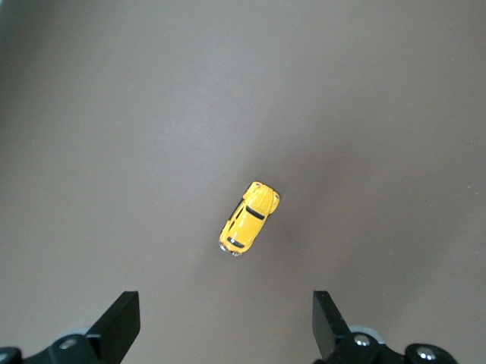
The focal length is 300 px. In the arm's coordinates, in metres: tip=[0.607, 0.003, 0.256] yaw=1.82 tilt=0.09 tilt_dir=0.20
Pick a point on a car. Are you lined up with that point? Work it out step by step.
Car: pixel (249, 218)
Where the gripper would land: (239, 195)
Error right in the picture ≈ 0.014 m
Error up in the picture ≈ -0.024 m
Picture right, in the arm's axes = (cos(yaw), sin(yaw)) = (cos(1.82), sin(1.82)) = (-0.247, 0.969)
Picture up, in the arm's axes = (-sin(yaw), cos(yaw)) = (-0.969, -0.247)
Move = error right × picture right + error up × picture up = 0.014 × (-0.247, 0.969) + (-0.024) × (-0.969, -0.247) = (0.020, 0.019) m
Goal = tip + move = (0.607, 0.003) + (0.020, 0.019) = (0.627, 0.022) m
Distance to move = √(0.020² + 0.019²) = 0.028 m
Lined up (within 0.02 m)? 0.028 ≥ 0.02, so no
